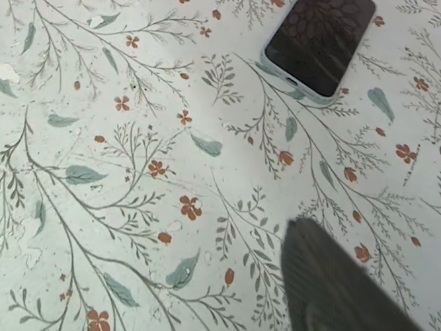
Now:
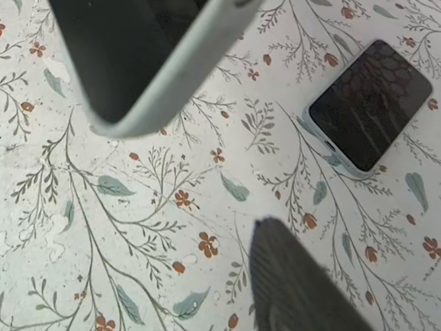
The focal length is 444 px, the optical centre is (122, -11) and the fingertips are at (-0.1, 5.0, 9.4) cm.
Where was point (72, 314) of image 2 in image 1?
[60, 317]
